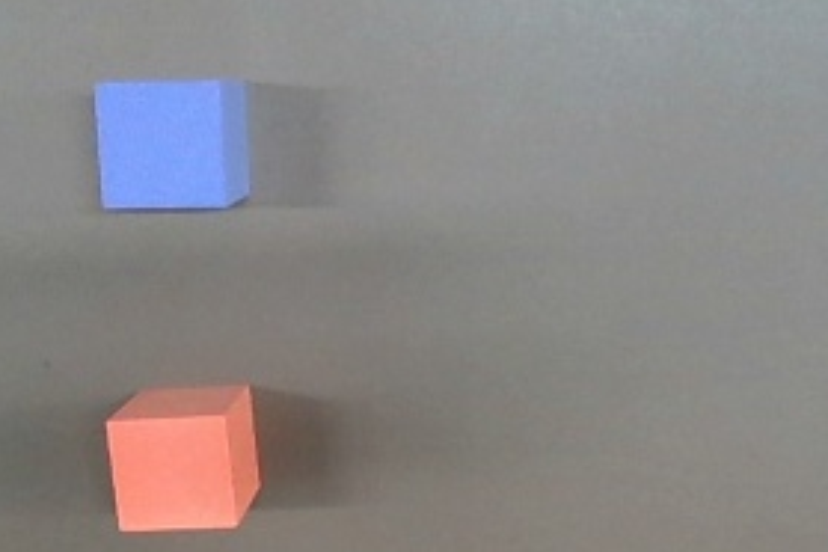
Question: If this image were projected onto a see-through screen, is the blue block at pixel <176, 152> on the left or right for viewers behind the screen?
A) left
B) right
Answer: B

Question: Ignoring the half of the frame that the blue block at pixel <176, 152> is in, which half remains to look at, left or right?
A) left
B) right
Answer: B

